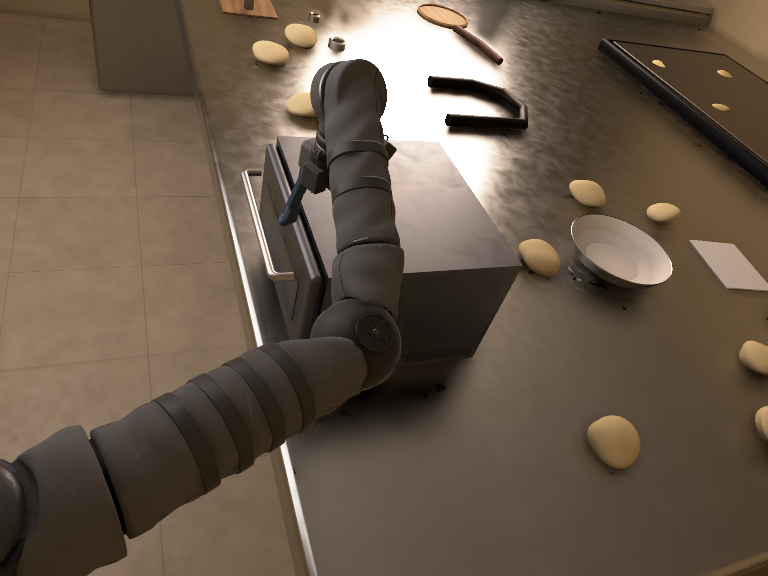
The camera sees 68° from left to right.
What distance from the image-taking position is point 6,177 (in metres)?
2.43

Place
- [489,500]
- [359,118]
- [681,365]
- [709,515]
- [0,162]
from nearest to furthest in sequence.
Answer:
[359,118] < [489,500] < [709,515] < [681,365] < [0,162]

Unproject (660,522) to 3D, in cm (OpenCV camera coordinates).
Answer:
(52.1, 44.2, 107.4)

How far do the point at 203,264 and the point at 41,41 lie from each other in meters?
2.03

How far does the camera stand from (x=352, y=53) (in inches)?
89.12

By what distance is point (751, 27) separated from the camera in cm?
375.8

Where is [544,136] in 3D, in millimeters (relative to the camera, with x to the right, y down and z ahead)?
(603, -569, 2141)

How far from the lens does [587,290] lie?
1.53 meters

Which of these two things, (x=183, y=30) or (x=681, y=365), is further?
(x=183, y=30)

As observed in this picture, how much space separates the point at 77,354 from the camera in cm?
191.7

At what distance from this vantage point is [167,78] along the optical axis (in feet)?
10.18

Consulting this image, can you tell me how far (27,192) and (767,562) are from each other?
108.25 inches

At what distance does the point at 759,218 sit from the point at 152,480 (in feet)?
7.51

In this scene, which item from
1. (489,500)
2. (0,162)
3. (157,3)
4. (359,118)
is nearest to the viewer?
(359,118)

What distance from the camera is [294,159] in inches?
44.85

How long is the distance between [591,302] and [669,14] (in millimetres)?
3329

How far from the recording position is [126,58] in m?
2.96

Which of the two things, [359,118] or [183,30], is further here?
[183,30]

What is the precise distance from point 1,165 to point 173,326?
1.18 metres

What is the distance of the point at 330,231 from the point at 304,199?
0.313ft

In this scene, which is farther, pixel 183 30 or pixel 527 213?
pixel 183 30

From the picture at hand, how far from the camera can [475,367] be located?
4.069 ft

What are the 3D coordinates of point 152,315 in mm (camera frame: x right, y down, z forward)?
(-853, 101, 2103)
